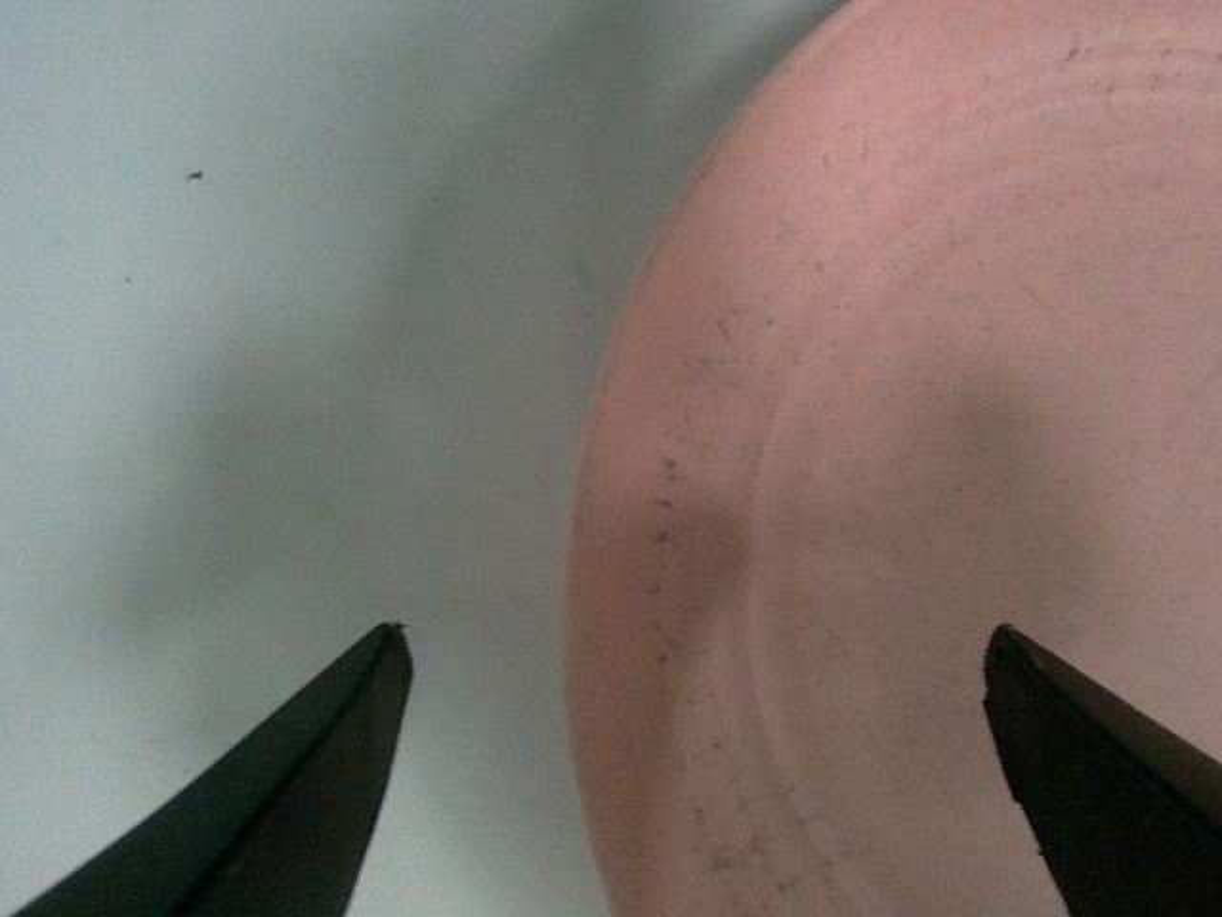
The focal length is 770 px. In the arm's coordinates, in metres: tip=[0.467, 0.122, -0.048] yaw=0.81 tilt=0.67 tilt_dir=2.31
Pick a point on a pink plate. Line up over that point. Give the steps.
Pink plate: pixel (905, 415)
Where the gripper would land: (661, 623)
Error right in the image ≈ 0.043 m
Error up in the image ≈ 0.036 m
Image right, in the arm's axes = (cos(yaw), sin(yaw)) = (cos(0.81), sin(0.81)) = (0.689, 0.724)
Image up, in the arm's axes = (-sin(yaw), cos(yaw)) = (-0.724, 0.689)
Move = error right × image right + error up × image up = 0.043 × (0.689, 0.724) + 0.036 × (-0.724, 0.689) = (0.004, 0.056) m
Target = tip + move = (0.467, 0.122) + (0.004, 0.056) = (0.471, 0.178) m
Distance to move = √(0.004² + 0.056²) = 0.056 m
Lined up before the move (within 0.02 m)? 0.056 ≥ 0.02, so no
